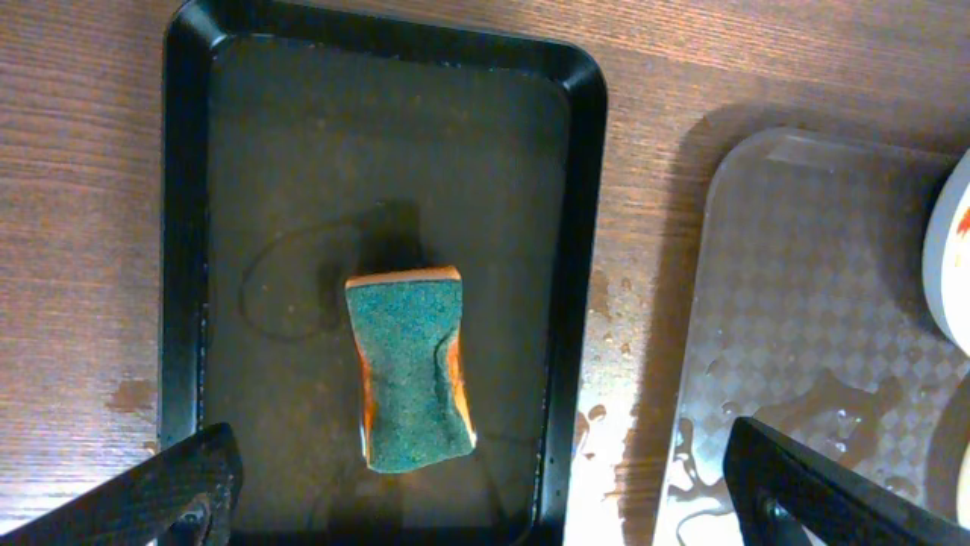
**Question:** Right or left: which way to slide the gripper toward the sponge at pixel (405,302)?
a) right b) left
**Answer:** b

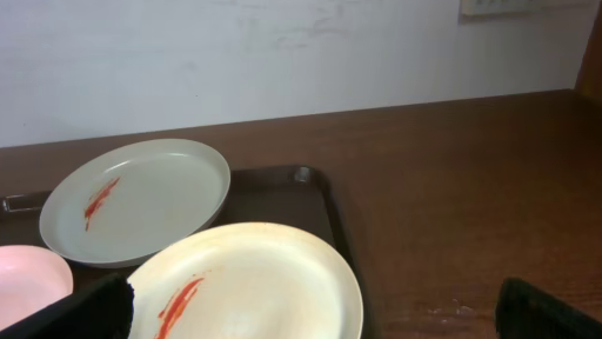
**Question:** Right or left: which way to slide the gripper toward the wet brown tray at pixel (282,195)?
a) left b) right
**Answer:** a

